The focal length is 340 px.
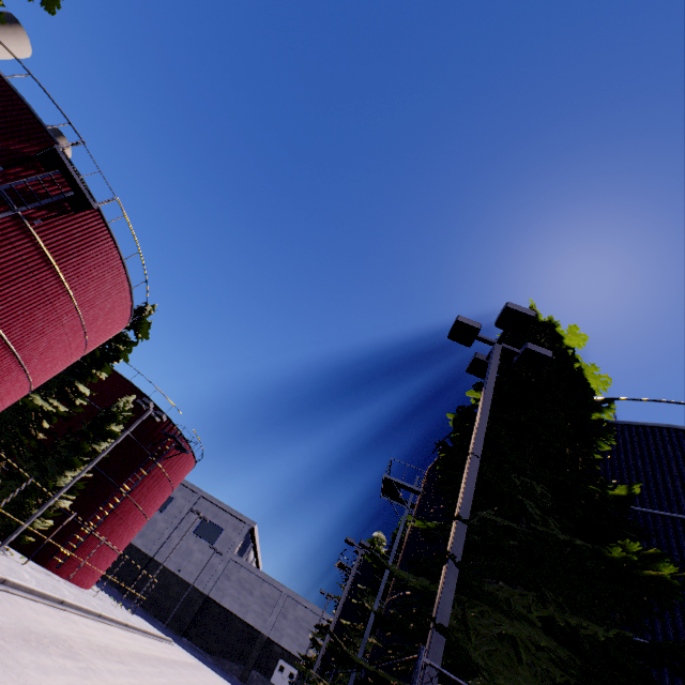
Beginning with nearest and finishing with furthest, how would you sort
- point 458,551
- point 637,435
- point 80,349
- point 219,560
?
1. point 458,551
2. point 637,435
3. point 80,349
4. point 219,560

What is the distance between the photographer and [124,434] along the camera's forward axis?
22.8 meters

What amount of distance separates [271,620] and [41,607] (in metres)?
43.0

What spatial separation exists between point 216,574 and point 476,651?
57297 mm

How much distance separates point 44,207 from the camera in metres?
14.6

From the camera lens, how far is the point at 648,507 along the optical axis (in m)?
9.15

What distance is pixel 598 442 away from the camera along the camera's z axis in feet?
23.4

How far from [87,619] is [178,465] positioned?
14869 mm

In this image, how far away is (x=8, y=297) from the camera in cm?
1422

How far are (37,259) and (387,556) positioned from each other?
26.7 meters

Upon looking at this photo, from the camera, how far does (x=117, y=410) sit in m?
25.5

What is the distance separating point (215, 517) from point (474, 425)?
195 ft

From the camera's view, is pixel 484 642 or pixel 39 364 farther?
pixel 39 364

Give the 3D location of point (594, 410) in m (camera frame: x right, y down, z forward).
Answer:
(5.78, 1.56, 7.86)

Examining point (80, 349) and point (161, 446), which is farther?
point (161, 446)

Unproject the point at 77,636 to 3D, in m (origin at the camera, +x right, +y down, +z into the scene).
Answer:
(-10.51, 11.66, 13.59)

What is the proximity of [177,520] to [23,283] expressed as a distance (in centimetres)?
5136

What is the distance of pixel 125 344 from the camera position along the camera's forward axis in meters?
27.4

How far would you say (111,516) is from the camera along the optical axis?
2703 cm

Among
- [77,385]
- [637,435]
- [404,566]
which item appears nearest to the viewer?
[637,435]

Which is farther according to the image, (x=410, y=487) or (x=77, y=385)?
(x=77, y=385)

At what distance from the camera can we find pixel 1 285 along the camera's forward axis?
1390 cm

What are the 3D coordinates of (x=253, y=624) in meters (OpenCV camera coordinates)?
(-12.24, 38.62, 46.91)
